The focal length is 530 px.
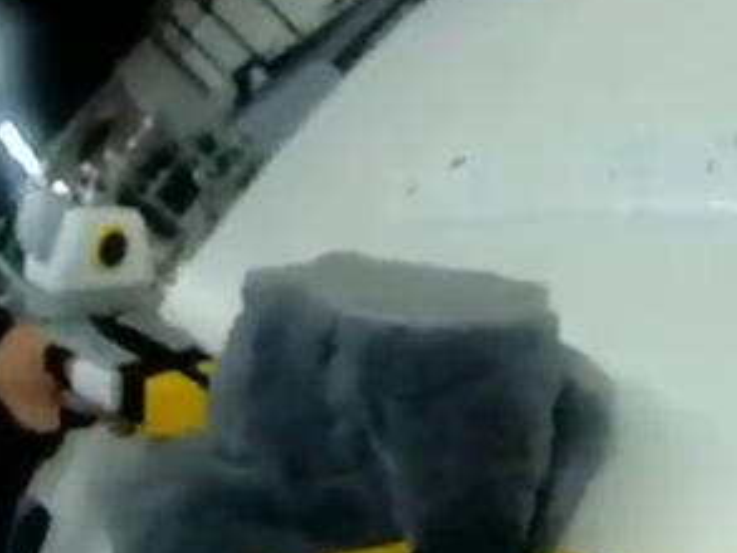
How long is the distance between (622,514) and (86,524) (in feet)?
1.544

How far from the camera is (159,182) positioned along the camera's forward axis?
5.116 m

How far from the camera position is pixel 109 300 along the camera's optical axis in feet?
0.990

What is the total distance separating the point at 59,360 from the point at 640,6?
420 mm

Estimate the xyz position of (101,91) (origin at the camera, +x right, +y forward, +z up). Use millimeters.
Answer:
(-3147, 5358, 2129)

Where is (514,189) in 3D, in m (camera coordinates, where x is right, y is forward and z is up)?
(0.066, 0.234, 0.040)

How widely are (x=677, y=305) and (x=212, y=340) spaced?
35.6 centimetres

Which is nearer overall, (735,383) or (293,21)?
(735,383)

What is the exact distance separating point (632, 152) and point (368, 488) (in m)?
0.162

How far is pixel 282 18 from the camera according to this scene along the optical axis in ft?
15.219

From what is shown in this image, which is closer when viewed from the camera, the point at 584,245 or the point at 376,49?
the point at 584,245

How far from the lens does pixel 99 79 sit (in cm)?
538.0

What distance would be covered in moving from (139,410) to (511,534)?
0.202m

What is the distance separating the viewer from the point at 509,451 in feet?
0.351

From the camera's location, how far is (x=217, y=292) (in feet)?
1.614

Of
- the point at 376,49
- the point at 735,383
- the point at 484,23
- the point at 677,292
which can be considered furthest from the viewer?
the point at 376,49

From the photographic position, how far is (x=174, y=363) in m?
0.275

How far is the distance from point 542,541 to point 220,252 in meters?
0.537

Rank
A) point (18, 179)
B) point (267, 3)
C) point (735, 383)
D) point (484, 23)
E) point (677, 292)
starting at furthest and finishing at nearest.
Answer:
point (18, 179)
point (267, 3)
point (484, 23)
point (677, 292)
point (735, 383)

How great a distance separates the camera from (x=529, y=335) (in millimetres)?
110

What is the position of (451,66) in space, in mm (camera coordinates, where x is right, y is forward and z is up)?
(68, 440, 186)

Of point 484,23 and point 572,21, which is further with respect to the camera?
point 484,23

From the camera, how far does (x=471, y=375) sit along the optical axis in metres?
0.111
